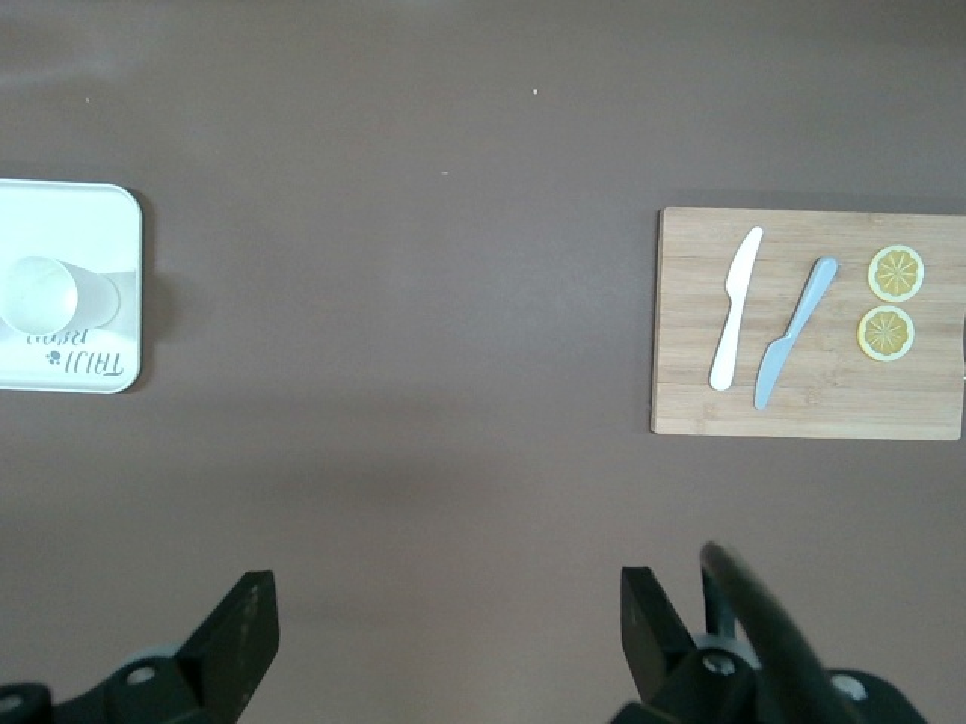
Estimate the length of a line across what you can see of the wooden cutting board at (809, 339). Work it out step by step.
Actual span ≈ 23.9 cm
Edge pixels: (806, 436), (813, 212)
Span in the image = sqrt((813 - 806)^2 + (436 - 212)^2) = 224 px
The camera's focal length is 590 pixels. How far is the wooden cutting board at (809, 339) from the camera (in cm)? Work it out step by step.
Distance from the camera = focal length * actual span / span in the image = 590 * 23.9 / 224 = 63.0 cm
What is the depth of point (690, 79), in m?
0.61
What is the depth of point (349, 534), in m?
0.64
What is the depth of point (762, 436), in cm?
62.6
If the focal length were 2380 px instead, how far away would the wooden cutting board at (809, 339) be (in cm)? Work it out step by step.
Distance from the camera = focal length * actual span / span in the image = 2380 * 23.9 / 224 = 253.9 cm
